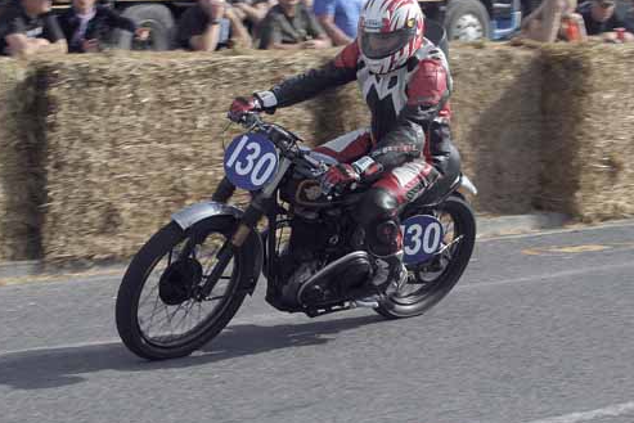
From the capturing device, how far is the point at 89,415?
5.21 meters

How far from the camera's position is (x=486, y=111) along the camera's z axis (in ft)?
32.9

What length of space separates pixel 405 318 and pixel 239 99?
1575mm

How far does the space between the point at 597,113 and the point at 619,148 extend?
419 millimetres

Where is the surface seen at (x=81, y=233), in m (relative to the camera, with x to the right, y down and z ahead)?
(-1.50, 0.14, 8.31)

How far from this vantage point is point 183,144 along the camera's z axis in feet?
28.2

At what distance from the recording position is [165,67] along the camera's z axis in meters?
8.43

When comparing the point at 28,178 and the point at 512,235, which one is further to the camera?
the point at 512,235

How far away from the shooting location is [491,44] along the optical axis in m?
10.1

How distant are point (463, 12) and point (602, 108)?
6566 millimetres

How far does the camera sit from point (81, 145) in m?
8.23

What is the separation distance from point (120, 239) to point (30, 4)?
2.36 m

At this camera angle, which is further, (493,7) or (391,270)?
(493,7)

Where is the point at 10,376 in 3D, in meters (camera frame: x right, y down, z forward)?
(-1.37, 0.74, 5.84)

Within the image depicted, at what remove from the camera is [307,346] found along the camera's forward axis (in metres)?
6.43

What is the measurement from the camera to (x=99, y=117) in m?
8.25

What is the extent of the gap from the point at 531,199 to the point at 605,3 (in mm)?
3652

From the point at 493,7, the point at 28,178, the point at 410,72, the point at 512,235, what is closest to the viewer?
the point at 410,72

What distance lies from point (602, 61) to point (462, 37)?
6416 millimetres

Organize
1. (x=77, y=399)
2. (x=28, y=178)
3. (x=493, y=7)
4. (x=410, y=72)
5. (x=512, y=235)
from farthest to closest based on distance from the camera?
1. (x=493, y=7)
2. (x=512, y=235)
3. (x=28, y=178)
4. (x=410, y=72)
5. (x=77, y=399)

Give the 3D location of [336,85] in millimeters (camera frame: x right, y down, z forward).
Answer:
(99, -646, 6699)

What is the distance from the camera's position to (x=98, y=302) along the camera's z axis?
24.7 ft

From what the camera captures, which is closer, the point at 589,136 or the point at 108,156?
the point at 108,156
